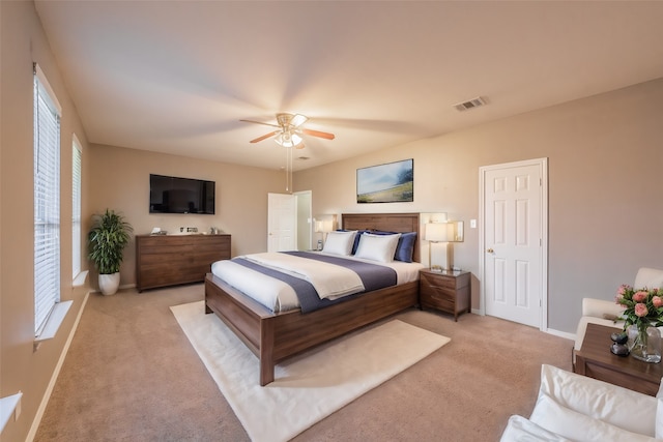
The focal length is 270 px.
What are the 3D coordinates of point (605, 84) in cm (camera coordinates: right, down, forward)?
(262, -131, 258)

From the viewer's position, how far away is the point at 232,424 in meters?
1.71

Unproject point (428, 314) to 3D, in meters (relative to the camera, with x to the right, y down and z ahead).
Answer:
(1.33, 1.28, 3.71)

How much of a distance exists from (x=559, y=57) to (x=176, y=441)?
382cm

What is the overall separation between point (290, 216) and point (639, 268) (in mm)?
6177

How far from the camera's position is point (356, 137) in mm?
4215

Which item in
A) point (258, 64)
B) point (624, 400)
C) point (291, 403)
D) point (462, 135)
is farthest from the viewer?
point (462, 135)

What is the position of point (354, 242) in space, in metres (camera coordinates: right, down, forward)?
(0.41, 0.38, 4.71)

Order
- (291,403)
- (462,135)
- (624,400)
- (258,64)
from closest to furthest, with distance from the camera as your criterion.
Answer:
1. (624,400)
2. (291,403)
3. (258,64)
4. (462,135)

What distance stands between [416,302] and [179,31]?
3943 mm

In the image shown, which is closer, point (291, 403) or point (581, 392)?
point (581, 392)

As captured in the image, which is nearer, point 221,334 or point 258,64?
point 258,64

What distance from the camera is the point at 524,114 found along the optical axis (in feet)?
10.6

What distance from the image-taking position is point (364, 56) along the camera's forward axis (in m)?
2.14

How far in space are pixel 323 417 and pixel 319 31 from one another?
262 centimetres

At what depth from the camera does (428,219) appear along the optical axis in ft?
13.7

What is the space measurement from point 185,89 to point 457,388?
3.60m

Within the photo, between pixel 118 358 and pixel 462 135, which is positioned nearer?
pixel 118 358

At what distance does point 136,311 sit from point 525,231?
5255 millimetres

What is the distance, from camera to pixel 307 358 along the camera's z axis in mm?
2518

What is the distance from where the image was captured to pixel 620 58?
2176 millimetres

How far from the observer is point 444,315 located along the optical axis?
3.67m

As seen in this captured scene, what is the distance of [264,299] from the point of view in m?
2.40
